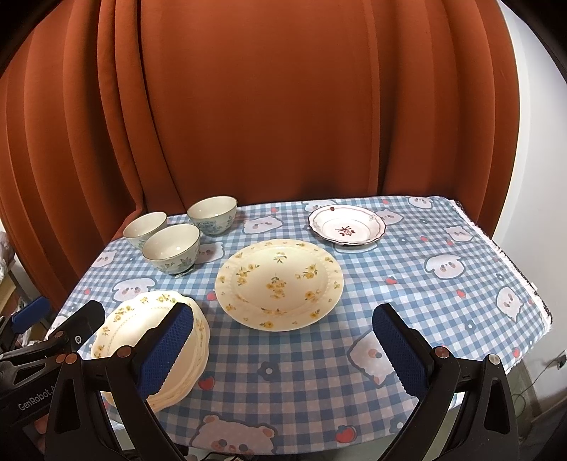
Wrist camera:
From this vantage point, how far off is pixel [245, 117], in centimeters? 48.3 centimeters
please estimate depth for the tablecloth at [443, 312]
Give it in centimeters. 28.3 centimeters
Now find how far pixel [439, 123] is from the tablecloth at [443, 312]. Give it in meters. 0.573 meters
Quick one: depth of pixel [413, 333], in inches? 2.9 inches
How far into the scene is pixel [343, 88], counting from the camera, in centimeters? 43.5 centimeters
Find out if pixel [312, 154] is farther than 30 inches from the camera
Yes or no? no
